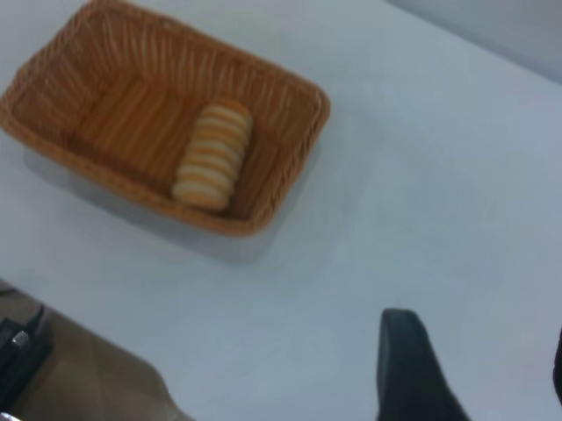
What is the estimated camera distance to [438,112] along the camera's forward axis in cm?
67.6

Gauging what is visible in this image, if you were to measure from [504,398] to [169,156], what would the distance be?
0.439 m

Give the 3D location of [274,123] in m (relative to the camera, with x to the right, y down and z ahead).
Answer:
(-0.002, -0.106, 0.614)

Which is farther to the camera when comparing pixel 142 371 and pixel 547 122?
pixel 547 122

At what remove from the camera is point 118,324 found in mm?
539

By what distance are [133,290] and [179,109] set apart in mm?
221

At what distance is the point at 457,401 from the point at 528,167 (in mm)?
299

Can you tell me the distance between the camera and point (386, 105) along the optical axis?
26.50 inches

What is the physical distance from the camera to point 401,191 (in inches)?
24.73

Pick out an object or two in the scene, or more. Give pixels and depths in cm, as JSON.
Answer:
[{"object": "basket", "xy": [132, 189], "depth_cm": 50.1}]

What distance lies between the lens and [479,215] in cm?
62.6

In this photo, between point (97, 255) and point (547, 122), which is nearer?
point (97, 255)

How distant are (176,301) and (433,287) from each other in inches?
10.92

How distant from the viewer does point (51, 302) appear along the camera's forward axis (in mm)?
541

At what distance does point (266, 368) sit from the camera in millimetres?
536

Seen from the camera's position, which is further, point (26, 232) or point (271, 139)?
point (271, 139)

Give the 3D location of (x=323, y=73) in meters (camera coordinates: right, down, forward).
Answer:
(0.060, -0.181, 0.682)

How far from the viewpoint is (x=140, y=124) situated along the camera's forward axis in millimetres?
618
